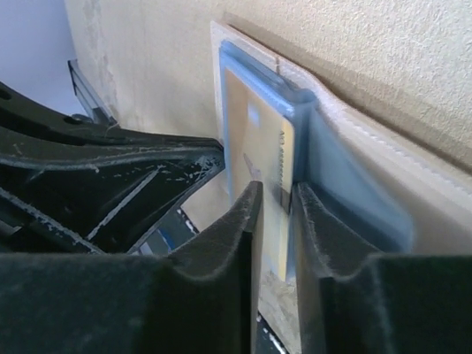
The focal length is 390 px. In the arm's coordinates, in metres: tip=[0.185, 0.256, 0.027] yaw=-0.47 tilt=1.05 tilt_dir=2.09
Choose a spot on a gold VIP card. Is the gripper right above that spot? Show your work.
Gold VIP card: at (259, 141)
Where the gripper would land: (282, 185)
Error right in the image ≈ -0.015 m
Error up in the image ≈ 0.015 m
Image right, in the arm's axes = (cos(yaw), sin(yaw)) = (cos(-0.47), sin(-0.47)) = (0.892, -0.453)
Image up, in the arm's axes = (-sin(yaw), cos(yaw)) = (0.453, 0.892)
Move = error right × image right + error up × image up = -0.015 × (0.892, -0.453) + 0.015 × (0.453, 0.892) = (-0.007, 0.020) m
New position = tip + move = (0.185, 0.256) + (-0.007, 0.020) = (0.178, 0.276) m
Distance to move = √((-0.007)² + 0.020²) = 0.021 m
Lined up (within 0.02 m)? 0.021 ≥ 0.02, so no
